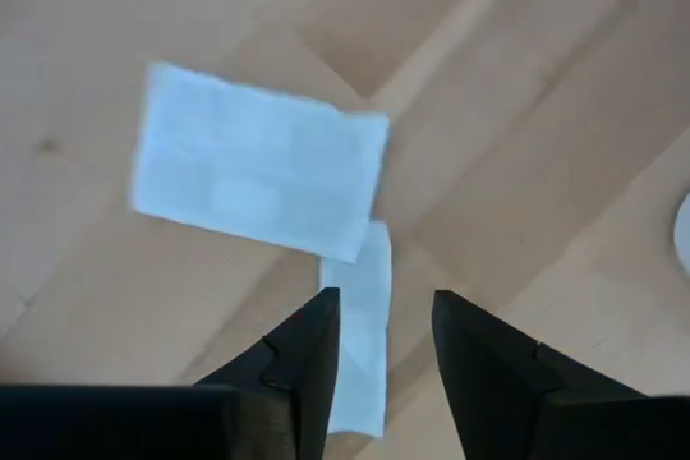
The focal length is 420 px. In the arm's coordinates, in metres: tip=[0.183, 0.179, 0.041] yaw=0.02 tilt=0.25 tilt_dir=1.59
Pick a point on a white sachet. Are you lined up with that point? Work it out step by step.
White sachet: pixel (260, 162)
Where the gripper would land: (374, 271)
Error right in the picture ≈ -0.043 m
Error up in the picture ≈ 0.041 m
Picture right, in the arm's axes = (cos(yaw), sin(yaw)) = (cos(0.02), sin(0.02)) = (1.000, 0.020)
Picture up, in the arm's axes = (-sin(yaw), cos(yaw)) = (-0.020, 1.000)
Move = error right * picture right + error up * picture up = -0.043 * (1.000, 0.020) + 0.041 * (-0.020, 1.000) = (-0.044, 0.040) m
Goal = tip + move = (0.183, 0.179) + (-0.044, 0.040) = (0.139, 0.219) m
Distance to move = sqrt((-0.044)^2 + 0.040^2) = 0.059 m
Lined up (within 0.02 m)? 0.059 >= 0.02, so no
